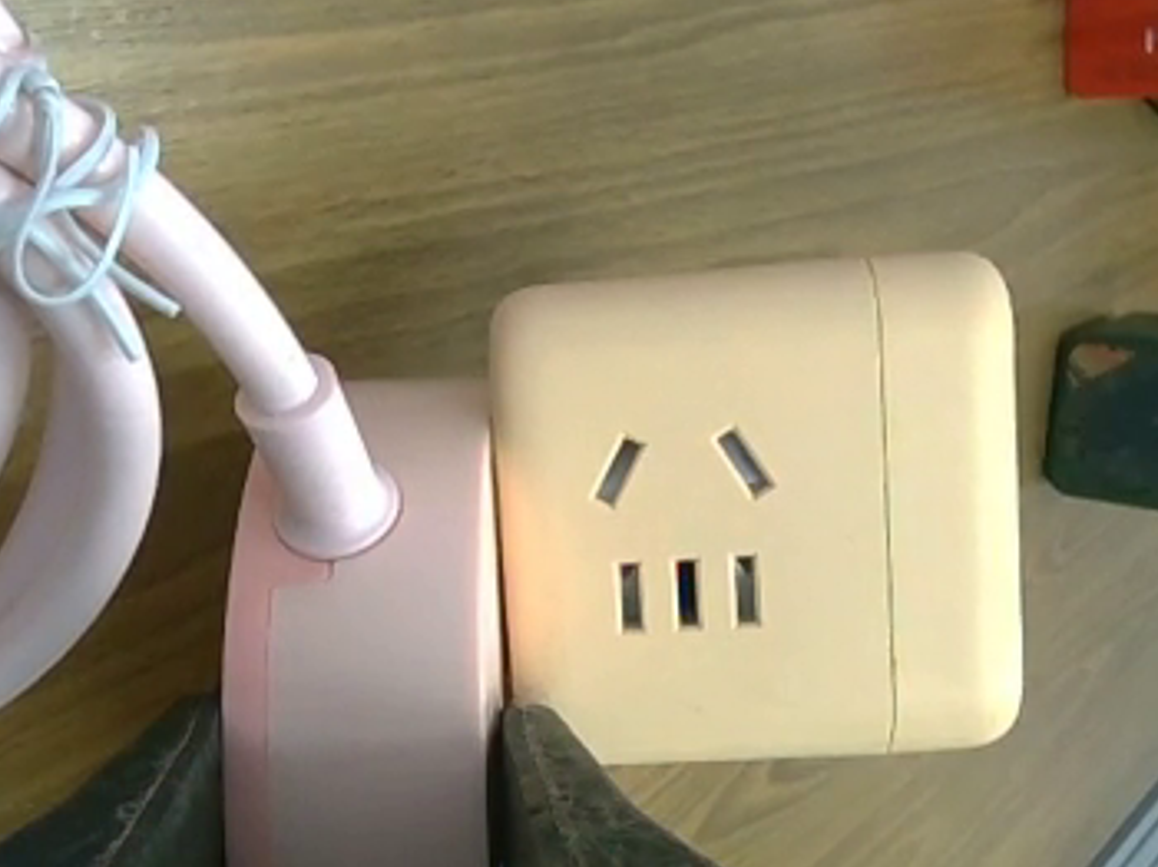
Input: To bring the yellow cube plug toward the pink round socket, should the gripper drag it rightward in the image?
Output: no
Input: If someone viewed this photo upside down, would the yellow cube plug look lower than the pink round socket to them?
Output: yes
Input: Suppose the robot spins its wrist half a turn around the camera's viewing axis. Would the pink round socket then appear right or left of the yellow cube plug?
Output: right
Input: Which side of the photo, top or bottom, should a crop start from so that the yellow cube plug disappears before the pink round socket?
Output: top
